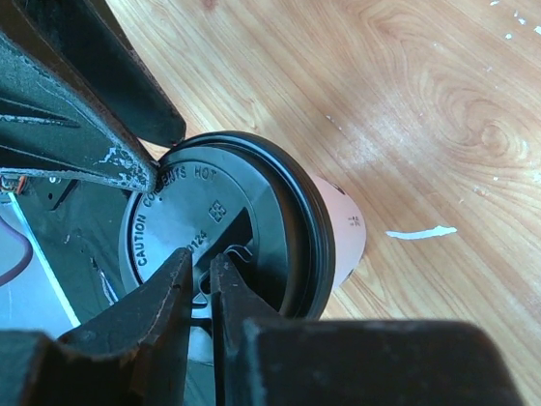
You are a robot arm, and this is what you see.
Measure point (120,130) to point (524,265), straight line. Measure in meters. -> 0.192 meters.
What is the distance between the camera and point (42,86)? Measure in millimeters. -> 126 millimeters.
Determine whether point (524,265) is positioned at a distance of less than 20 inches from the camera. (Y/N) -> Y.
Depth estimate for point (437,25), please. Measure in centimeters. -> 22.5 centimeters.
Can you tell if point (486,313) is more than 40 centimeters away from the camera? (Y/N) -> N.
